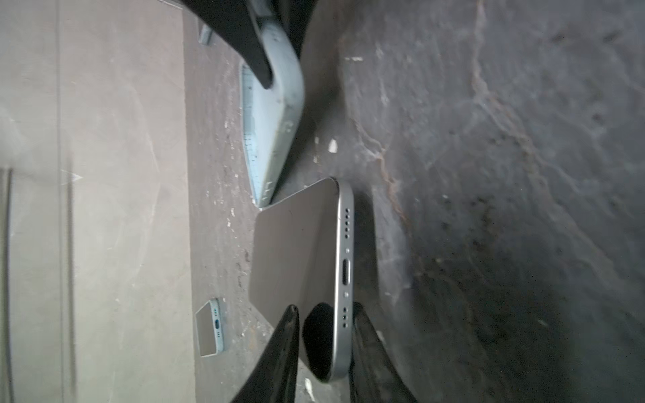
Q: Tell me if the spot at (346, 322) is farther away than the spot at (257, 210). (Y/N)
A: N
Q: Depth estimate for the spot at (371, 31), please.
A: 11.3 centimeters
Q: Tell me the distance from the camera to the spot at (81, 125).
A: 48.2 centimeters
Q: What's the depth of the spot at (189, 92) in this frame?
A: 52.6 centimeters
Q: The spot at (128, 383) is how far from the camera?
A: 50.1 centimeters
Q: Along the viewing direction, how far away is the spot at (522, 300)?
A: 7.0 centimeters
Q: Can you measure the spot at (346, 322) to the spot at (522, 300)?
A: 5.6 centimeters
